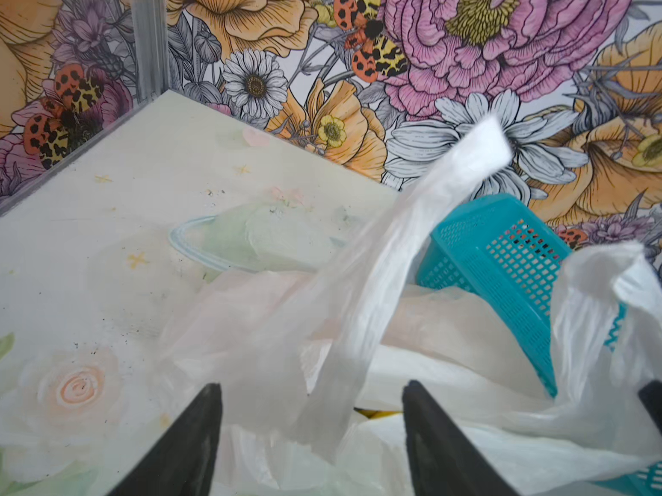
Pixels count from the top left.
The surface at column 13, row 451 to the surface at column 121, row 147, how far in inches?

~14.1 in

From the surface at column 396, row 146, how far is the surface at column 285, row 183 in inches?

~9.2 in

How far is the surface at column 189, row 163 from where the picture was taken in inches?

~17.6 in

